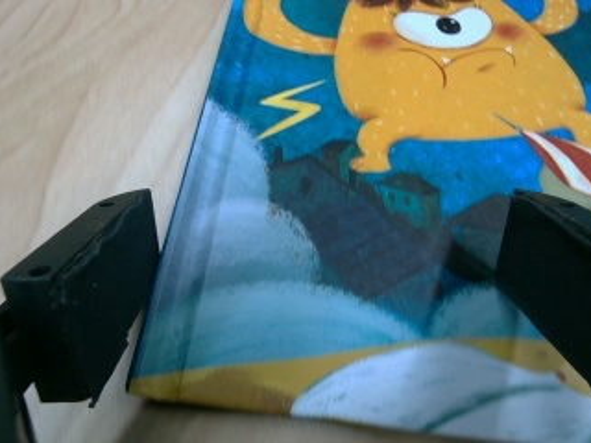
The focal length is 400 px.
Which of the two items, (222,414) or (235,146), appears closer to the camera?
(222,414)

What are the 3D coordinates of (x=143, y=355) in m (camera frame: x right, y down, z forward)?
(-0.034, 0.030, 0.089)

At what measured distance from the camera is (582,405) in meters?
0.083

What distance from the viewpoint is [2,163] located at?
109 mm

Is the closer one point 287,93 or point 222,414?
point 222,414

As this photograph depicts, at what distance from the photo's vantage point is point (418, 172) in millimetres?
112

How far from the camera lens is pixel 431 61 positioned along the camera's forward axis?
13.0 centimetres

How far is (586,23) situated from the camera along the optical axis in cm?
14.1

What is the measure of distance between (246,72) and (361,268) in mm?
72

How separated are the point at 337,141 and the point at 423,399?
7.0 centimetres

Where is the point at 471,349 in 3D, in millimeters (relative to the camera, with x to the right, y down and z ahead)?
(41, 30, 93)

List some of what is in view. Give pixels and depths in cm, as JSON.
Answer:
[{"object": "book", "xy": [390, 185], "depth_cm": 10.2}]

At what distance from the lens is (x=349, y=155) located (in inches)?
4.27

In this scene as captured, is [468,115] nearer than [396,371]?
No

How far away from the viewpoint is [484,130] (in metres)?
0.119

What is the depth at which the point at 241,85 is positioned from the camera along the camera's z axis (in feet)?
0.403

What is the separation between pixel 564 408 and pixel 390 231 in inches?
2.06

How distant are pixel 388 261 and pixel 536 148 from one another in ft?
0.206
